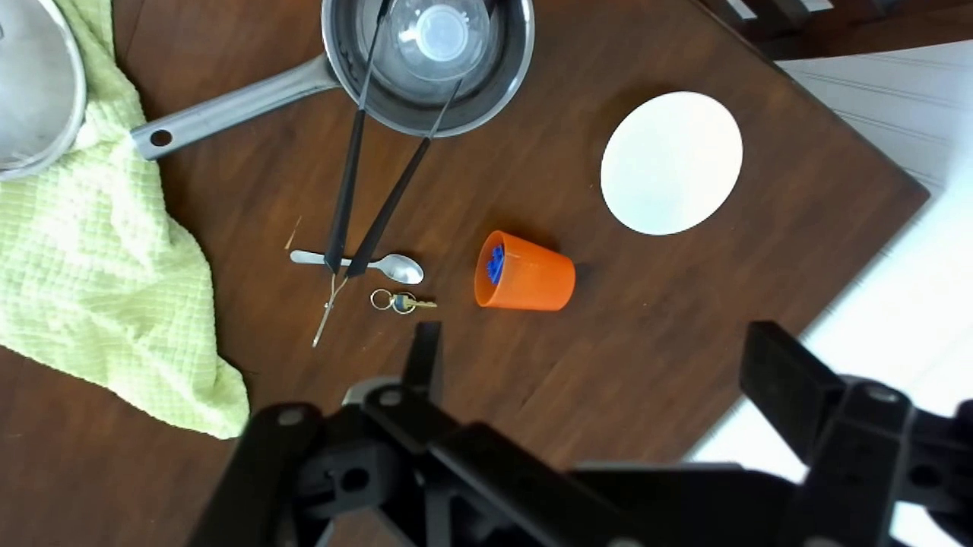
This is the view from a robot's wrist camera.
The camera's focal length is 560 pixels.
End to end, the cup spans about 4.1 inches.
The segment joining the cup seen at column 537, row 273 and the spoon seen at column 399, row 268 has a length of 5.6 inches.
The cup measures 2.6 inches across.
